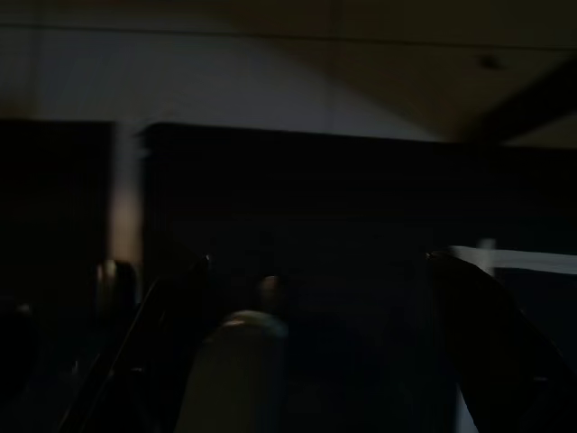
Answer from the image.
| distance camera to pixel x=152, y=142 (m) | 0.683 |
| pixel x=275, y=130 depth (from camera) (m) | 0.684 |
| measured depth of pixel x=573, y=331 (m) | 0.650 |
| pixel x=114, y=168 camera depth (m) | 0.682 |
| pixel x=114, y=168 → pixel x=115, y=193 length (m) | 0.048 |
